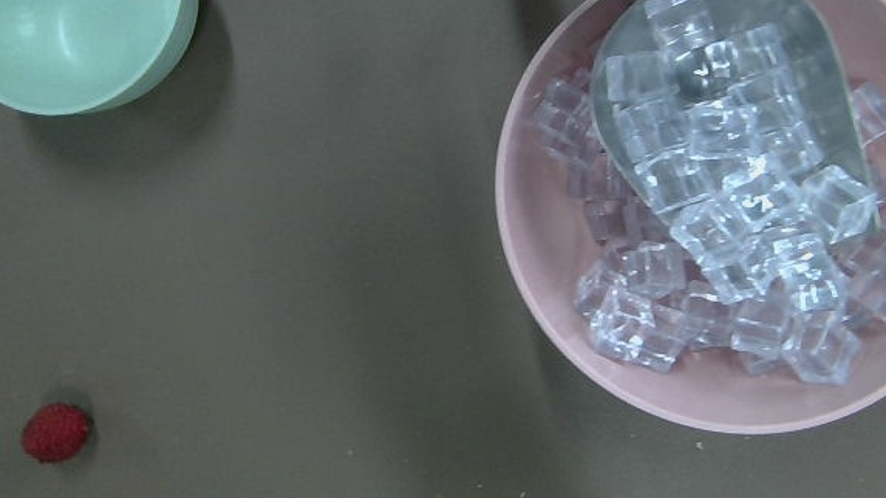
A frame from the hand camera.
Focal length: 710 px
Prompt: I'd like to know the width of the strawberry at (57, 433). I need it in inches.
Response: roughly 1.3 in

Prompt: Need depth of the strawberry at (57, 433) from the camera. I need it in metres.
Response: It's about 0.385 m away.

